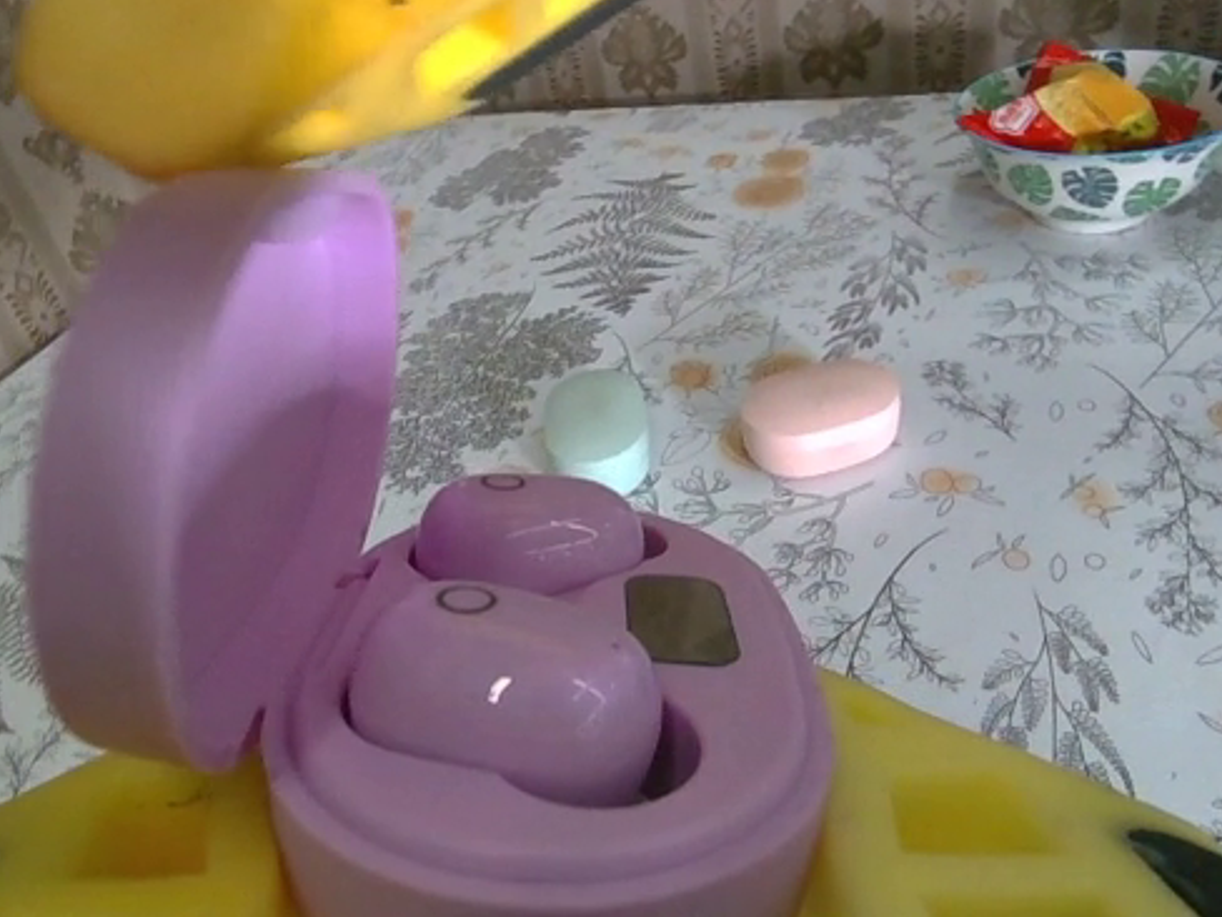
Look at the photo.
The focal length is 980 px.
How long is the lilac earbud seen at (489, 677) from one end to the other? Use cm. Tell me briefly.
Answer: Looks like 2.0cm.
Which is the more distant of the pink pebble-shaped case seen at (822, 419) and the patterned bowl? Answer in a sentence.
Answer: The patterned bowl lies farther out.
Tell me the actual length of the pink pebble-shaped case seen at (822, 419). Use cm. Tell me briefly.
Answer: Approximately 5.7cm.
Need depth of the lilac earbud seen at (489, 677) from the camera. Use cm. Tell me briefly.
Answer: Depth: 6.0cm.
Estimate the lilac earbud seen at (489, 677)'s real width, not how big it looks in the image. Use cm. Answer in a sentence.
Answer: I'd put it at 1.2cm.
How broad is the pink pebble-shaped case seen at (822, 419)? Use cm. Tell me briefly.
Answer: Probably around 4.0cm.
